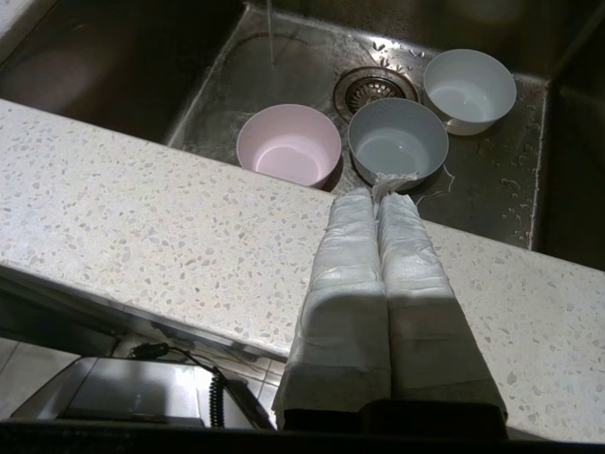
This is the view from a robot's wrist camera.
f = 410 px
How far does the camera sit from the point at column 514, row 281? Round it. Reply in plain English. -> Its depth is about 22 cm.
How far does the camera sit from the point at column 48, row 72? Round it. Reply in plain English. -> Its depth is about 36 cm.
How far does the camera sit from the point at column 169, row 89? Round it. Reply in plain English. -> Its depth is about 51 cm.
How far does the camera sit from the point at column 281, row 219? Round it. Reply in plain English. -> Its depth is about 25 cm.
